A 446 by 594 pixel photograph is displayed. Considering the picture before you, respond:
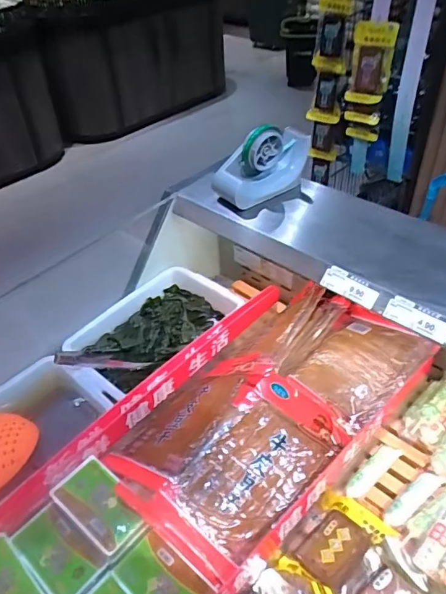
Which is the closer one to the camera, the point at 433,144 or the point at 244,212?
the point at 244,212

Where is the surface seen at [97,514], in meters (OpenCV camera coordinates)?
(-0.190, 0.330, 0.717)

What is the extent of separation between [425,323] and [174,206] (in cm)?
58.5

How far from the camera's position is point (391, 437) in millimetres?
883

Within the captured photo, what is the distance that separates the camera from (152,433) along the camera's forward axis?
84.2 centimetres

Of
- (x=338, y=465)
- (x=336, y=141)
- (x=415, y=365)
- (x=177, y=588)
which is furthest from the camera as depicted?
(x=336, y=141)

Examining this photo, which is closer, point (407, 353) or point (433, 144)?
point (407, 353)

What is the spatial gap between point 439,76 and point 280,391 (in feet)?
4.06

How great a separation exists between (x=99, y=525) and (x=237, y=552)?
207mm

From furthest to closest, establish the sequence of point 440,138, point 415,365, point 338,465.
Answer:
point 440,138 → point 415,365 → point 338,465

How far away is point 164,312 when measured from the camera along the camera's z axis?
1086mm

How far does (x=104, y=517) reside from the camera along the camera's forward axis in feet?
2.34

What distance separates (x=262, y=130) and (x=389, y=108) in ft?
2.97

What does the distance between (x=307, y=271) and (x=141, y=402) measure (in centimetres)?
41.1

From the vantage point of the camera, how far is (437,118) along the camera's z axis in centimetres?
158.0

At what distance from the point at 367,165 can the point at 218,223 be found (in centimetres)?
103.2

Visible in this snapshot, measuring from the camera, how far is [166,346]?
1005mm

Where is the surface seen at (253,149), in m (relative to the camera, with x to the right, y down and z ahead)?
(0.061, -0.297, 0.973)

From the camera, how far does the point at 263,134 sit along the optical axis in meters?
0.96

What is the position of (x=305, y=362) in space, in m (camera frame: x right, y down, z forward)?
(0.154, 0.122, 0.891)

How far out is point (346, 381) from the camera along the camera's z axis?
863 millimetres

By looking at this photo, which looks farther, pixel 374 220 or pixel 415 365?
pixel 374 220

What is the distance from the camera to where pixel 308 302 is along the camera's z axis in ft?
3.23
